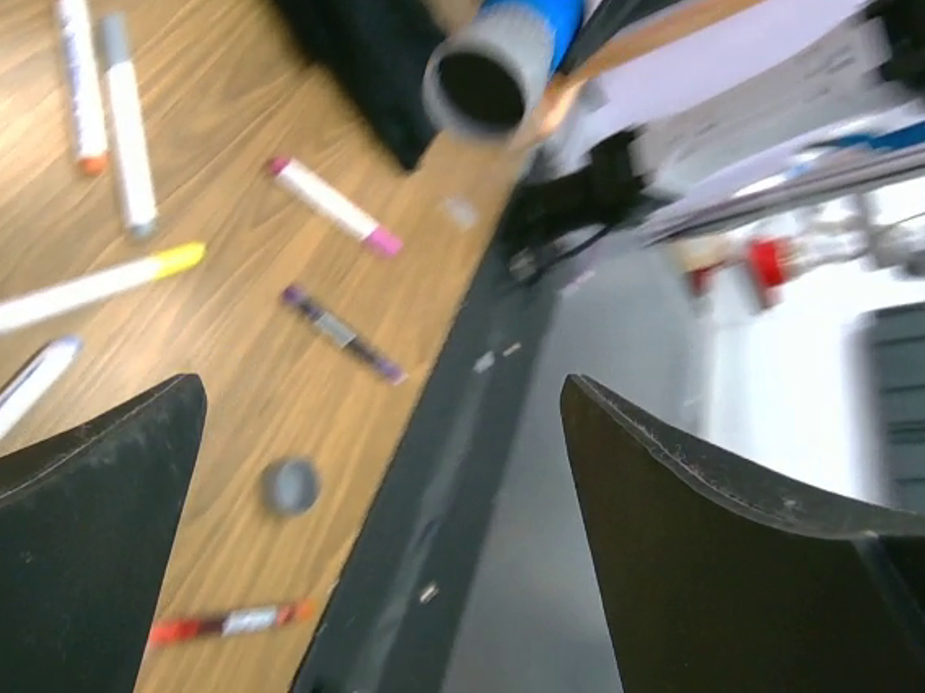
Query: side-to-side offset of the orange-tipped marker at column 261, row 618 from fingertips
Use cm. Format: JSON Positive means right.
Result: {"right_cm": -7.3}
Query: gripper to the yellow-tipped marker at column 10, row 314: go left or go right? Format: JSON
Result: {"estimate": "left"}
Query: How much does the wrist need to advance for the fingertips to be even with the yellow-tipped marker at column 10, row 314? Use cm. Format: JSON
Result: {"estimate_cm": 9.4}
